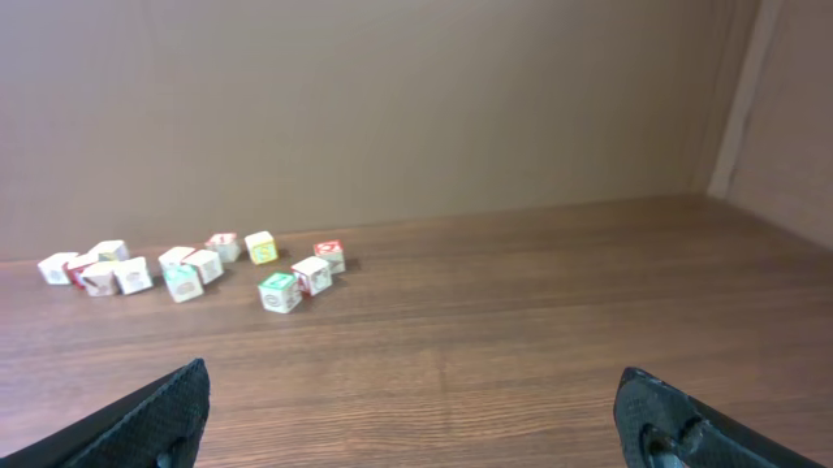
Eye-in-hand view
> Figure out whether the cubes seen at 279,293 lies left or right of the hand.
left
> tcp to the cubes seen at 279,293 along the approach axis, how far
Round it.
29 centimeters
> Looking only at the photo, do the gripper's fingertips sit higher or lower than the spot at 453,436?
higher
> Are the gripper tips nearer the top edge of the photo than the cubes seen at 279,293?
no
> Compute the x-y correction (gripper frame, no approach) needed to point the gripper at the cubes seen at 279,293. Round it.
left: 14 centimeters, down: 16 centimeters
